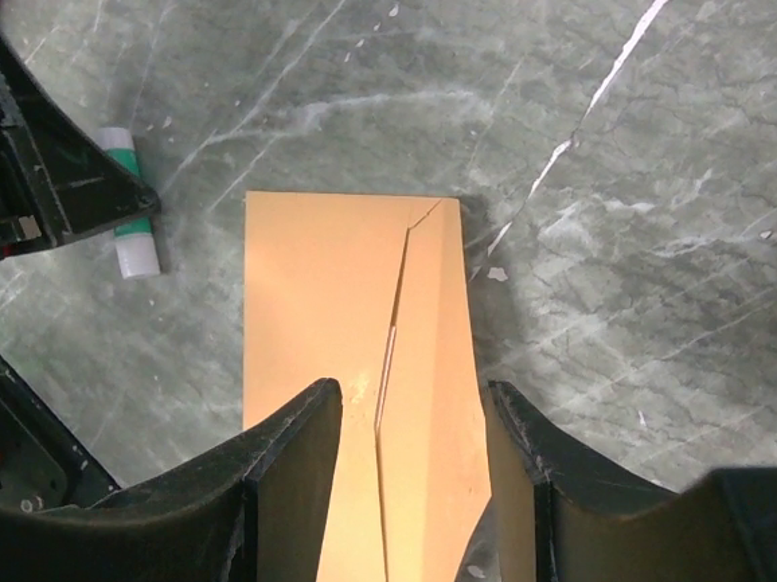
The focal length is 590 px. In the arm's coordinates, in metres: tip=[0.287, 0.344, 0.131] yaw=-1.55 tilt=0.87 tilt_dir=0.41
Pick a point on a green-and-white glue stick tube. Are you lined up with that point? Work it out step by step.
Green-and-white glue stick tube: at (137, 256)
Where the gripper would land if lowered vertically: (531, 341)
Error right in the picture ≈ -0.217 m
Error up in the picture ≈ 0.039 m
Picture right, in the arm's axes = (cos(yaw), sin(yaw)) = (cos(-1.55), sin(-1.55)) = (0.021, -1.000)
Picture up, in the arm's axes = (-sin(yaw), cos(yaw)) = (1.000, 0.021)
Move = error right × picture right + error up × picture up = -0.217 × (0.021, -1.000) + 0.039 × (1.000, 0.021) = (0.034, 0.218) m
Goal = tip + move = (0.287, 0.344) + (0.034, 0.218) = (0.321, 0.562) m
Length of the move = √(0.034² + 0.218²) = 0.221 m
Lined up (within 0.02 m)? 0.221 ≥ 0.02, so no
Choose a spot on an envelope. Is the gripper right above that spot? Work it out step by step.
Envelope: at (355, 315)
Where the gripper would land if lowered vertically: (531, 341)
Error right in the picture ≈ -0.087 m
Error up in the picture ≈ 0.010 m
Picture right, in the arm's axes = (cos(yaw), sin(yaw)) = (cos(-1.55), sin(-1.55)) = (0.021, -1.000)
Picture up, in the arm's axes = (-sin(yaw), cos(yaw)) = (1.000, 0.021)
Move = error right × picture right + error up × picture up = -0.087 × (0.021, -1.000) + 0.010 × (1.000, 0.021) = (0.008, 0.087) m
Goal = tip + move = (0.287, 0.344) + (0.008, 0.087) = (0.295, 0.431) m
Length of the move = √(0.008² + 0.087²) = 0.087 m
Lined up (within 0.02 m)? 0.087 ≥ 0.02, so no
